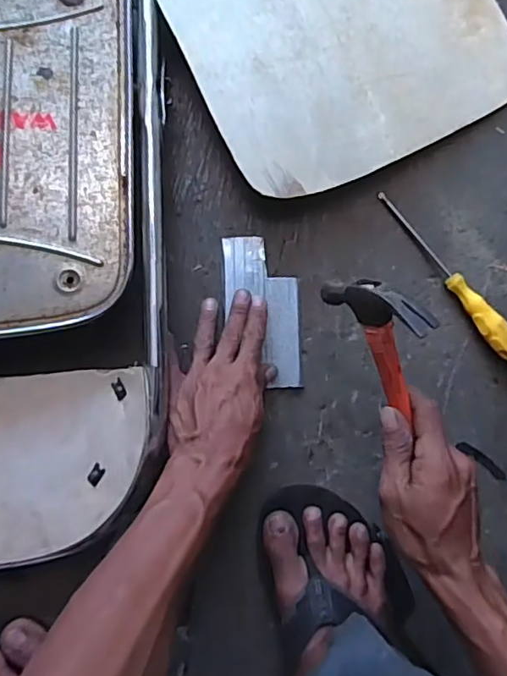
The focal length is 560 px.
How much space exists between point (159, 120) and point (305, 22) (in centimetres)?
18.6

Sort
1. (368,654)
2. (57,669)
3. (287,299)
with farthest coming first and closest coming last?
(287,299), (368,654), (57,669)

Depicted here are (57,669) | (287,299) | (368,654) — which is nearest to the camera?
(57,669)

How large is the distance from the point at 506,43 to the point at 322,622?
0.616 meters

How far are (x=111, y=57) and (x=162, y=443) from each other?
36.9 cm

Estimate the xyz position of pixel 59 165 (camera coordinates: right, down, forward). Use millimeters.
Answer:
(-181, -163, 517)

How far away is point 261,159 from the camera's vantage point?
523mm

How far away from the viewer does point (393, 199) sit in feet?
1.894

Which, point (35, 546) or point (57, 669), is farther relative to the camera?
point (35, 546)

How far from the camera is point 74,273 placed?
0.514 meters

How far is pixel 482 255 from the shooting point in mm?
592

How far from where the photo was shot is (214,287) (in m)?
0.567

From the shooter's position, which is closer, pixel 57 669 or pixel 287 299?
pixel 57 669

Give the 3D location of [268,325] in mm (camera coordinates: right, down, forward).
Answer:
(16, -16, 570)

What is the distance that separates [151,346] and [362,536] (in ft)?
0.894

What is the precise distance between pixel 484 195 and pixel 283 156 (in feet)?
0.768

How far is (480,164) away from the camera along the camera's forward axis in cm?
58.5

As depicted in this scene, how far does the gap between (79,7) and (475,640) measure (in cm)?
63.2

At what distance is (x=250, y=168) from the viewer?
52.1 cm

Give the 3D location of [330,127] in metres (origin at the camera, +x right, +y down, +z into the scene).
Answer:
(0.077, -0.212, 0.536)

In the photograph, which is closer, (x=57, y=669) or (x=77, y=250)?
(x=57, y=669)

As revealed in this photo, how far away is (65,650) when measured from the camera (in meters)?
0.344

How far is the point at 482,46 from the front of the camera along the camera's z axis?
0.563 m
